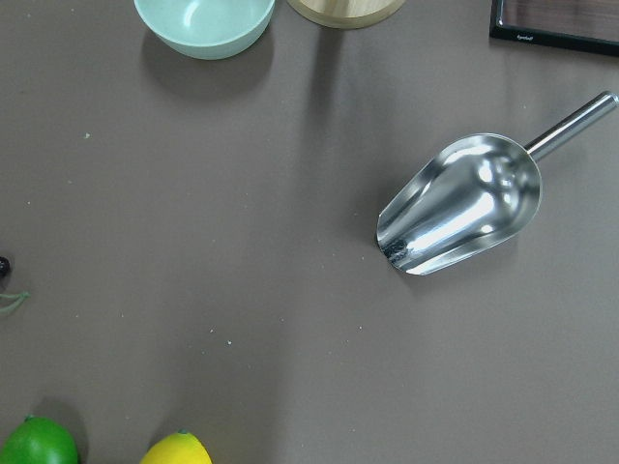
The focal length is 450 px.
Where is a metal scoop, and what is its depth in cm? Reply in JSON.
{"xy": [464, 205], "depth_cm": 40.1}
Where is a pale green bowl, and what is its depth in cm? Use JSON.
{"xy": [204, 23], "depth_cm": 46.3}
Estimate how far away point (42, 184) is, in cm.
43.2
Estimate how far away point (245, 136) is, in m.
0.441
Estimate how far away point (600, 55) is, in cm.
45.5
